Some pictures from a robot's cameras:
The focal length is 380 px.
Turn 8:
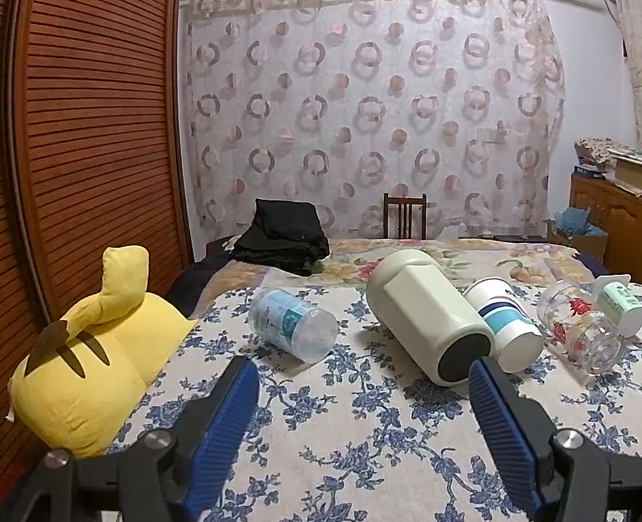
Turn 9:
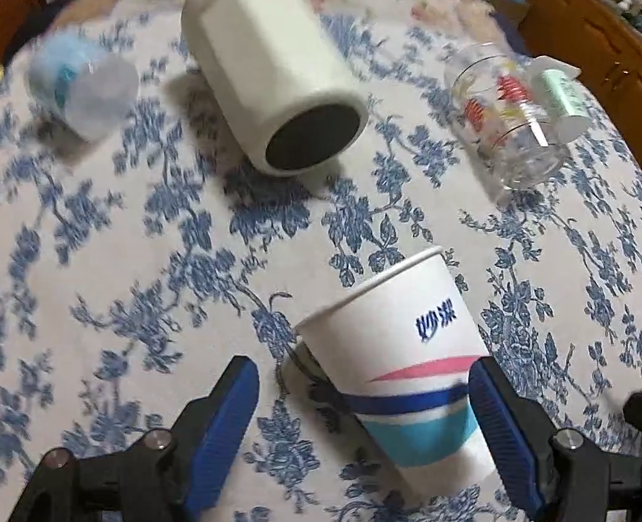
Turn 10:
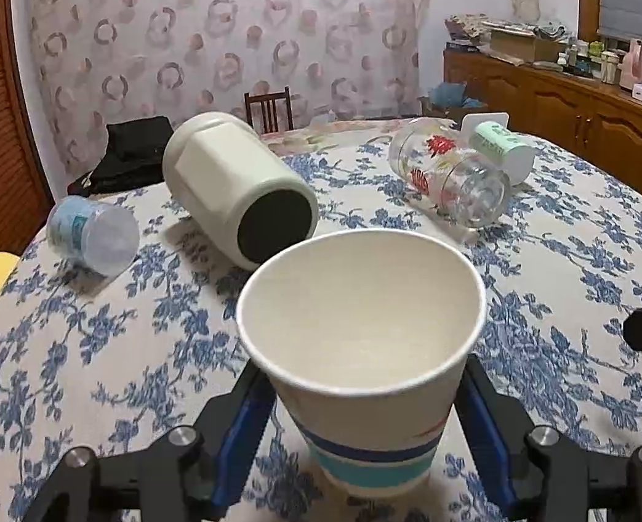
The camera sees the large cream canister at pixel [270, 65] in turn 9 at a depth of 0.16 m.
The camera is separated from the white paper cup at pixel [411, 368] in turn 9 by 0.12 m.
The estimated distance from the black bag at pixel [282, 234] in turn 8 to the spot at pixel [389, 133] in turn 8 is 1.07 m.
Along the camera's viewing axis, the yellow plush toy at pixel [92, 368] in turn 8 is 0.51 m out.
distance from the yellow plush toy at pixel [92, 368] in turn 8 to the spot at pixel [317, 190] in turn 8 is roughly 1.79 m
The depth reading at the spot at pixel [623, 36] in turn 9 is 0.88 m.
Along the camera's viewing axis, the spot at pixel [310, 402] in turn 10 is 0.08 m out.
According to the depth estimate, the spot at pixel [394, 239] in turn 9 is 0.21 m from the camera.
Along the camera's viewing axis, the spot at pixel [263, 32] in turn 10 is 1.73 m out.
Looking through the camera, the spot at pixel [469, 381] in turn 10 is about 0.09 m away.
